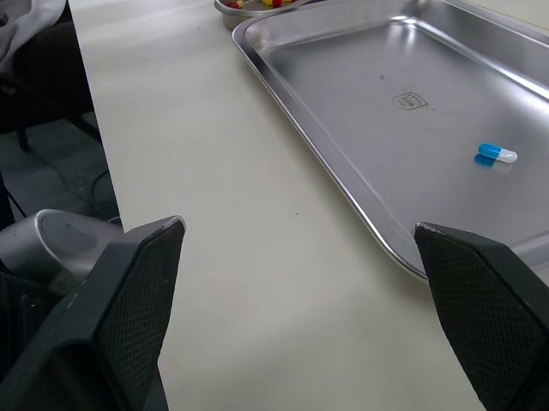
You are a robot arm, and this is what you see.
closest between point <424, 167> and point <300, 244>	point <300, 244>
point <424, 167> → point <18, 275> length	366 millimeters
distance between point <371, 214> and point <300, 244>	41 millimeters
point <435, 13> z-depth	311 millimeters
